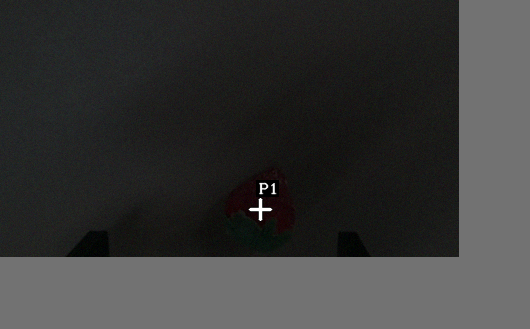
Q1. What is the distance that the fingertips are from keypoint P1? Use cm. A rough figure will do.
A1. 2 centimetres

